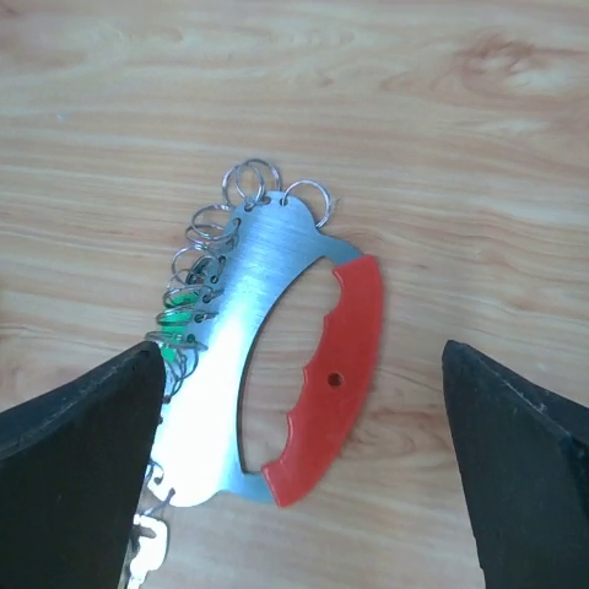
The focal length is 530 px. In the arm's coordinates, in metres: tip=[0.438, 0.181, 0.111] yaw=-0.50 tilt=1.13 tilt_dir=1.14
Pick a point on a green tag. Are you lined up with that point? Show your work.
Green tag: at (179, 319)
Spot straight below the gripper: (323, 381)
Gap right in the picture ≈ -0.069 m
Gap up in the picture ≈ 0.030 m
Picture right, in the arm's axes = (cos(yaw), sin(yaw)) = (cos(-0.50), sin(-0.50)) = (0.878, -0.479)
Picture up, in the arm's axes = (-sin(yaw), cos(yaw)) = (0.479, 0.878)
Move = gap right * picture right + gap up * picture up = -0.069 * (0.878, -0.479) + 0.030 * (0.479, 0.878) = (-0.046, 0.059) m
Target = tip + move = (0.438, 0.181) + (-0.046, 0.059) = (0.392, 0.240) m
Length of the move = sqrt((-0.046)^2 + 0.059^2) = 0.075 m
Lined up (within 0.02 m)? 0.075 >= 0.02, so no
